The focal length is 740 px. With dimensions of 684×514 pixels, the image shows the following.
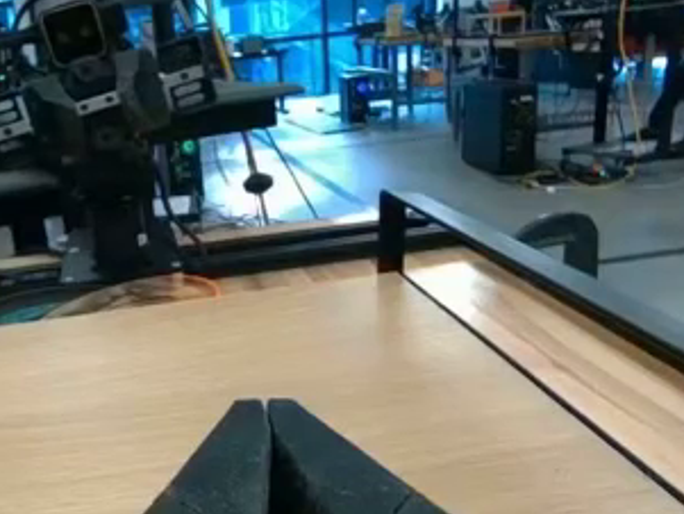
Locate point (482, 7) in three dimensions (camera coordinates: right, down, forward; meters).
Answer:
(0.934, -1.723, 5.513)

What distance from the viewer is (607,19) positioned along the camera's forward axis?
4.908 metres

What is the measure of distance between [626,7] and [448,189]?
1444 millimetres

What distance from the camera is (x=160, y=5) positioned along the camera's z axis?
1.108 metres

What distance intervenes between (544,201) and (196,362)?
440.9 centimetres

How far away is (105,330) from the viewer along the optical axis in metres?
0.251

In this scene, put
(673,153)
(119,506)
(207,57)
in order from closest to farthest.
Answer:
(119,506)
(207,57)
(673,153)

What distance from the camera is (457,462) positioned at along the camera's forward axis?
17.5 centimetres

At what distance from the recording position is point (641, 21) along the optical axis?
496.2cm

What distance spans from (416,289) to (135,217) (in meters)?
0.499

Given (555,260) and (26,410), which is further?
(555,260)

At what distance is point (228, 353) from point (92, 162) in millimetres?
501

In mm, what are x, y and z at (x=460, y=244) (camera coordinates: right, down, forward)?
(121, -12, 838)

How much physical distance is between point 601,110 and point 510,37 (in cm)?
74.7

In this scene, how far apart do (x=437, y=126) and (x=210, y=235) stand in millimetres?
5505

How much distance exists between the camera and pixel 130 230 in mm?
721

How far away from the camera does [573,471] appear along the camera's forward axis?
0.171 meters

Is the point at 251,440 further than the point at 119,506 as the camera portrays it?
No

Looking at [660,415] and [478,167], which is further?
[478,167]

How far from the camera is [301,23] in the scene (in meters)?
5.485

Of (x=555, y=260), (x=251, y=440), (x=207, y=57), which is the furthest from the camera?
(x=555, y=260)

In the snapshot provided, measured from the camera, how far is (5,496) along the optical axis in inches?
6.28

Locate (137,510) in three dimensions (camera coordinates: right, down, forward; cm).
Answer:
(-4.6, 5.7, 15.7)
